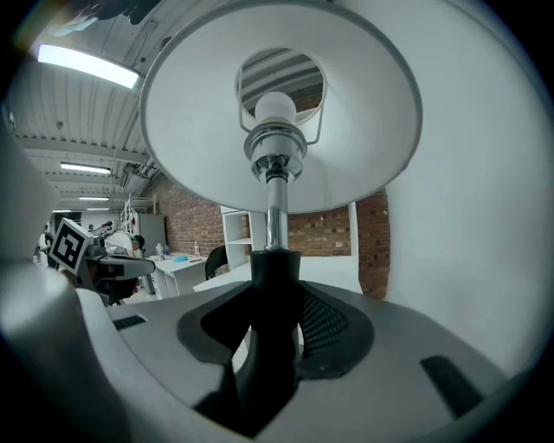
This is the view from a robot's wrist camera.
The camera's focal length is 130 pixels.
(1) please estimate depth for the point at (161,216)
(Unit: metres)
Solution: 2.07
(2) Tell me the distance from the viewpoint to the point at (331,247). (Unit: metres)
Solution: 1.00
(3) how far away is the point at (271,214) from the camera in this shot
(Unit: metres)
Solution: 0.10
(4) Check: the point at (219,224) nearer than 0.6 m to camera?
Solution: no
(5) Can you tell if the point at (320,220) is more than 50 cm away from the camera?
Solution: yes
